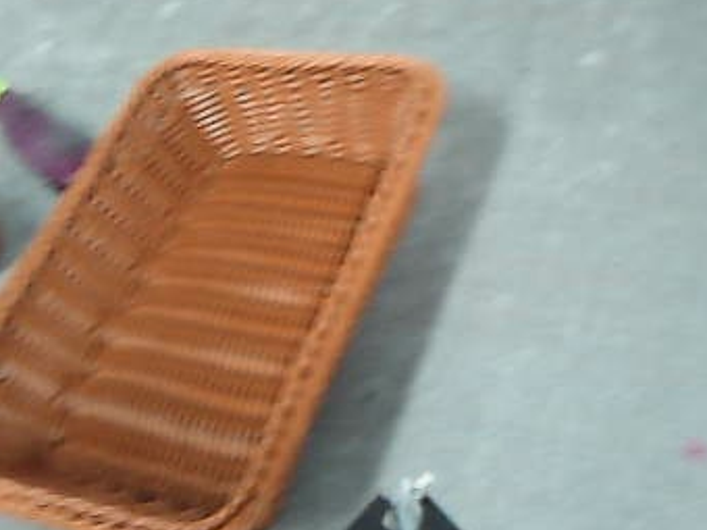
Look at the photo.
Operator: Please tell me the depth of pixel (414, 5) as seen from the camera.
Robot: 25.0 inches
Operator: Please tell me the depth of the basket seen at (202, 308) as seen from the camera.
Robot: 20.7 inches
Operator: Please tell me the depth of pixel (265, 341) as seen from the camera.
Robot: 19.5 inches
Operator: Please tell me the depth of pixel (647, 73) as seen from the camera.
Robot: 21.1 inches
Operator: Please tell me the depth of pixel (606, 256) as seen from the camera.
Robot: 18.4 inches
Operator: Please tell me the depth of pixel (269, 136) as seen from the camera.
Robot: 22.8 inches
